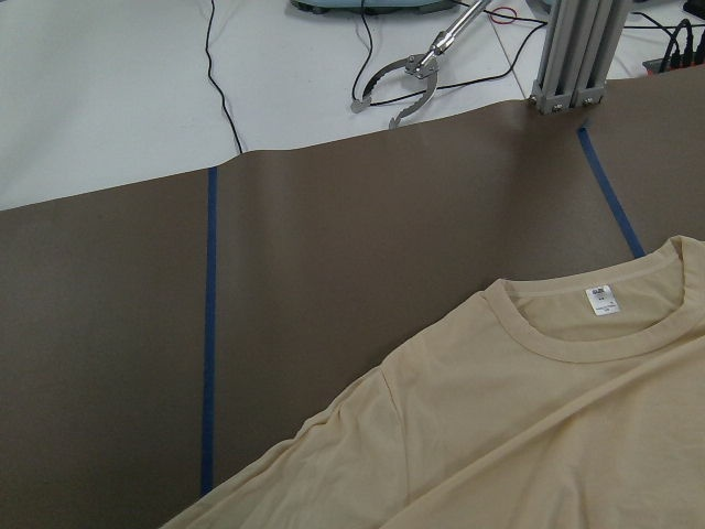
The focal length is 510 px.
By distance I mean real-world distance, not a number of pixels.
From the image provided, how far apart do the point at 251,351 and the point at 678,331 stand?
1.186 feet

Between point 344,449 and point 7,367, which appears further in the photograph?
point 7,367

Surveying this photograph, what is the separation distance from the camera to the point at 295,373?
0.45 m

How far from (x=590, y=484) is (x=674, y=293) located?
17.8 centimetres

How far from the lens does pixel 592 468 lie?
375 millimetres

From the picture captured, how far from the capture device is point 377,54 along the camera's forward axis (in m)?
0.80

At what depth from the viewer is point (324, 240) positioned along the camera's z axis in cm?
51.2

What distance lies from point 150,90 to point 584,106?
66.1 cm

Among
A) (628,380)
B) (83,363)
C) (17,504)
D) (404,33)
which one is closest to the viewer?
(628,380)

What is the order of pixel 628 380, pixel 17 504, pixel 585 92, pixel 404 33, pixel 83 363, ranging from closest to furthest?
pixel 628 380 → pixel 17 504 → pixel 83 363 → pixel 585 92 → pixel 404 33

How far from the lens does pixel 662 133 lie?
0.51 meters

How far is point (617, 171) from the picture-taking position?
1.640 feet

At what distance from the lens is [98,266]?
1.773 feet

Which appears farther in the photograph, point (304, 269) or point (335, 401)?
point (304, 269)

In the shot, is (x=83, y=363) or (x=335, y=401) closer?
(x=335, y=401)

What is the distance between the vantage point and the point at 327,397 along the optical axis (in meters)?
0.43

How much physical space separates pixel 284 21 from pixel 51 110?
42.1cm

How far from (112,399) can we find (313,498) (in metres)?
0.21

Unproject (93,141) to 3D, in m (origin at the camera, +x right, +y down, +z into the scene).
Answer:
(-0.408, -0.190, 0.797)

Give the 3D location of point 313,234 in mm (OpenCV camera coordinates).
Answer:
(-41, -29, 518)

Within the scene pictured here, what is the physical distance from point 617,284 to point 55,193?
74.8 centimetres

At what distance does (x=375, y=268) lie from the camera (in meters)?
0.49

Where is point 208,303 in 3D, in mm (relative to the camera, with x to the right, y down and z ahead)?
(-141, 40, 497)
